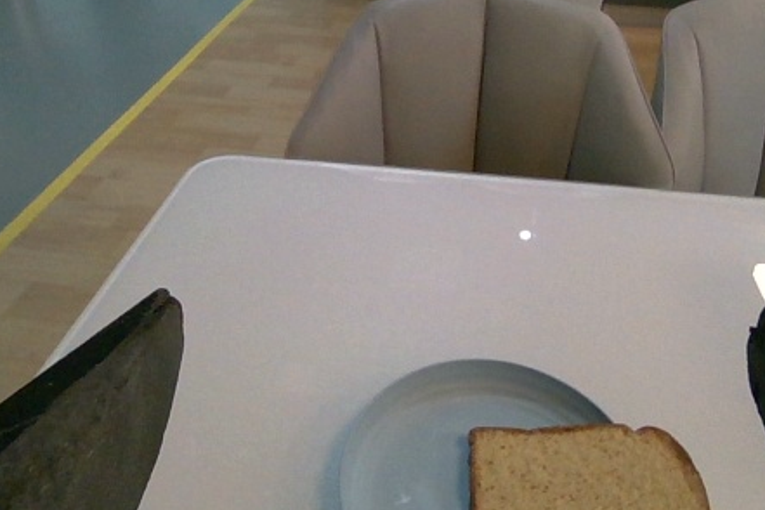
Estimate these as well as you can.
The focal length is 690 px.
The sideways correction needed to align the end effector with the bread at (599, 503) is 11 centimetres to the right.
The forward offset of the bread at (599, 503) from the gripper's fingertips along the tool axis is 18 centimetres.
